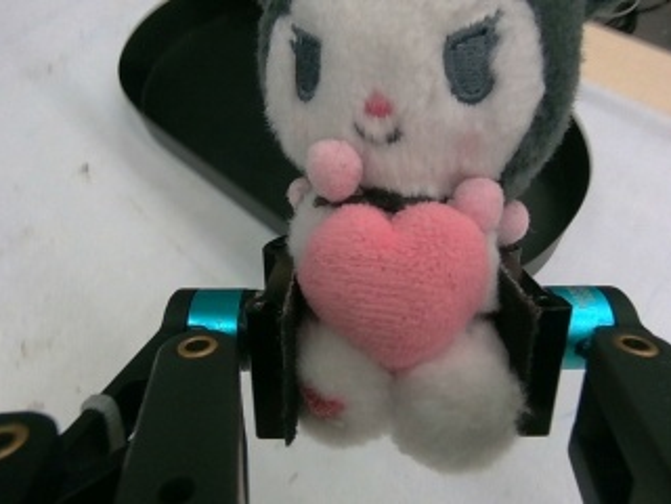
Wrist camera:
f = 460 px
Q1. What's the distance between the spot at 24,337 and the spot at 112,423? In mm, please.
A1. Close to 205 mm.

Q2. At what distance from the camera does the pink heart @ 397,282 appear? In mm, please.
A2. About 69 mm from the camera.

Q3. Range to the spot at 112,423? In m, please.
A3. About 0.068 m.

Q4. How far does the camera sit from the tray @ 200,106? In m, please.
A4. 0.297 m from the camera.

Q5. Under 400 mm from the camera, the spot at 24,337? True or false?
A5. true

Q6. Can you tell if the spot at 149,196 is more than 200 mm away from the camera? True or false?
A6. true

